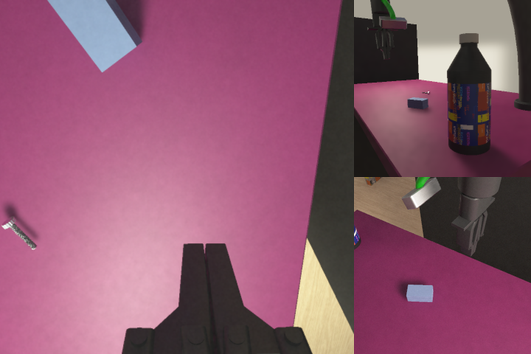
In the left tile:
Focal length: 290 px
* **which farther the bolt at pixel (18,231) vs the block at pixel (99,29):** the bolt
* **nearer of the spot at pixel (144,76) and the spot at pixel (22,270):** the spot at pixel (144,76)
* **the spot at pixel (62,212) z-depth:** 12.0 in
* **distance from camera to the spot at pixel (97,190):** 11.4 in
* **depth reading for the spot at pixel (226,214):** 11.7 in
